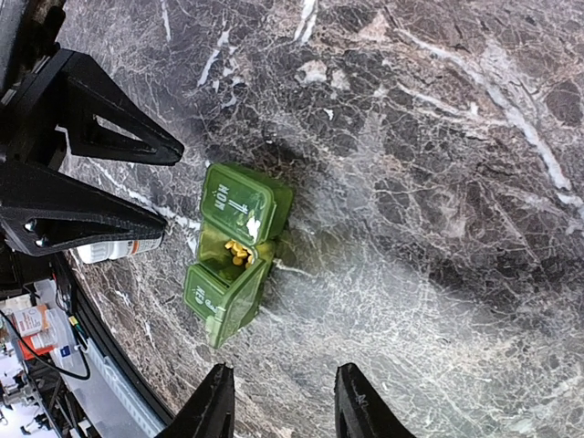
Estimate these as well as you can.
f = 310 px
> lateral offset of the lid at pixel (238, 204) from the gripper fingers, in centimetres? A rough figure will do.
left 2
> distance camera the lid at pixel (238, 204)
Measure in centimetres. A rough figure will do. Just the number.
14
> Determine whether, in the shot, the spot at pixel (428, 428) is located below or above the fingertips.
below
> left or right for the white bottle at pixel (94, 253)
left
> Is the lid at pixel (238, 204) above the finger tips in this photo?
yes
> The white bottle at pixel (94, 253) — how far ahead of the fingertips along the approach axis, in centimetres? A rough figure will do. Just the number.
8
